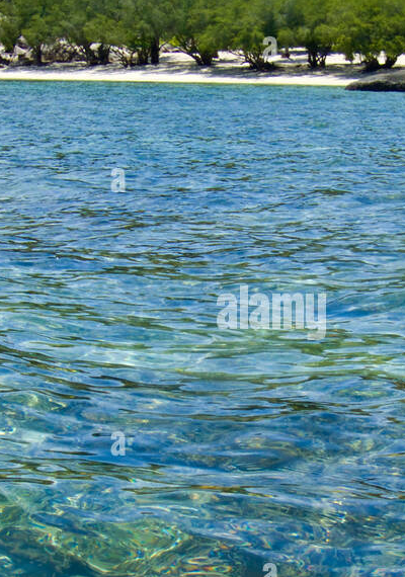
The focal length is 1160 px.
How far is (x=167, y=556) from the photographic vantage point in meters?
4.87

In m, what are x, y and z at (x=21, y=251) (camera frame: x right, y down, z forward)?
(-1.87, -0.38, 12.25)

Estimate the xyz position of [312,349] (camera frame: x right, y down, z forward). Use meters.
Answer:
(0.79, 0.44, 8.28)

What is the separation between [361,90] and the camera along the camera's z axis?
161ft

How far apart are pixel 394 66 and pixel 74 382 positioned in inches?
1980

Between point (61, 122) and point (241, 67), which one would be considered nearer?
point (61, 122)

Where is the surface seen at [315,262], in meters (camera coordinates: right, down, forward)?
(1.14, -0.26, 11.70)

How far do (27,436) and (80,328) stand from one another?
8.27ft

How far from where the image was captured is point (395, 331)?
8815 mm

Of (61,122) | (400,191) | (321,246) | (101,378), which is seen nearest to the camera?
(101,378)

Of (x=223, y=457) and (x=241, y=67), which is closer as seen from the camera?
(x=223, y=457)

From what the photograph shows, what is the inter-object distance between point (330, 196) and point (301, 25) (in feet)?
131

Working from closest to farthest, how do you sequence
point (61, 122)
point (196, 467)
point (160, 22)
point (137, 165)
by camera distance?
point (196, 467) < point (137, 165) < point (61, 122) < point (160, 22)

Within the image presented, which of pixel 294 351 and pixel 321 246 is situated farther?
pixel 321 246

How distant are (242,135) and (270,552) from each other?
2324cm

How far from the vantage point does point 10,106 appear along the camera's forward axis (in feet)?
126

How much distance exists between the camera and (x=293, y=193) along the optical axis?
56.5 feet

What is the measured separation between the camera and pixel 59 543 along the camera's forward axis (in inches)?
197

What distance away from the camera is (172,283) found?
10.6m

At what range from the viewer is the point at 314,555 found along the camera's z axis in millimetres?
4830

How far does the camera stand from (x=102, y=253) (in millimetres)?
12191

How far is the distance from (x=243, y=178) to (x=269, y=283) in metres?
8.77

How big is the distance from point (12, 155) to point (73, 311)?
1365 cm
